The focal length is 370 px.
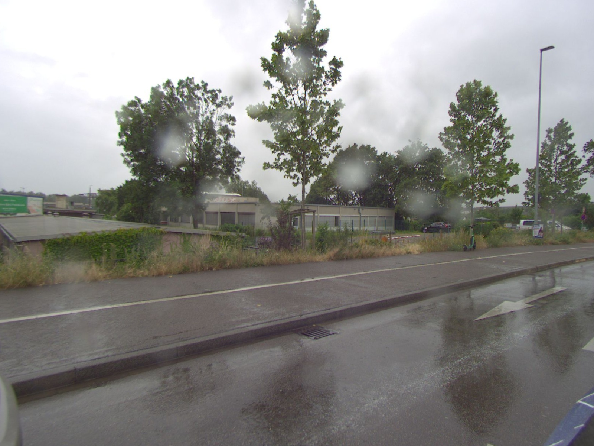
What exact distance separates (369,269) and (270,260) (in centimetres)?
272

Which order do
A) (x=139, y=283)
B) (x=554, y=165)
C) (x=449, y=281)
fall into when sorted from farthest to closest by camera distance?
(x=554, y=165) → (x=449, y=281) → (x=139, y=283)

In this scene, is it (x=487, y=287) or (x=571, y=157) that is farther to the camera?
(x=571, y=157)

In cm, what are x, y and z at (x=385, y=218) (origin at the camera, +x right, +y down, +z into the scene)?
(1558, -81, 6489)

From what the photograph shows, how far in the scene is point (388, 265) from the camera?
10828mm

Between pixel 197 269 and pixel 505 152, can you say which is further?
pixel 505 152

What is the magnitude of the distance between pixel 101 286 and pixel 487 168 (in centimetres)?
2084

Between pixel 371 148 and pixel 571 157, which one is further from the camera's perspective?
pixel 371 148

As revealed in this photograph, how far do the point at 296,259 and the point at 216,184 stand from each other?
33.0 m

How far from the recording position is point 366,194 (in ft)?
241

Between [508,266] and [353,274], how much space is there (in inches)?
235

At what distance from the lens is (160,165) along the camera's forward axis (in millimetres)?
32288

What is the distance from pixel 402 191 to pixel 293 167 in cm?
5165

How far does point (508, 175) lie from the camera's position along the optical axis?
721 inches

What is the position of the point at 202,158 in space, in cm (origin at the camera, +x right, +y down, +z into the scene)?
(-918, -604, 3553)

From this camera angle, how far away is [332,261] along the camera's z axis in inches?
437

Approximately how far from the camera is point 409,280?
340 inches

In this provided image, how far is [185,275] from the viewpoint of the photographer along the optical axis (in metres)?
8.20

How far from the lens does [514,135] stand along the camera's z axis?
1945 cm

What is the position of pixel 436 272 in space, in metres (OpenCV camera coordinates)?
(3.74, 1.27, 9.93)

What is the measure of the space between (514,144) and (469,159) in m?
2.53

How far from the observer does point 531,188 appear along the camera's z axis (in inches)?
1098

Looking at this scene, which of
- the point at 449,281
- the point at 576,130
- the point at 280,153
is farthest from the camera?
the point at 576,130
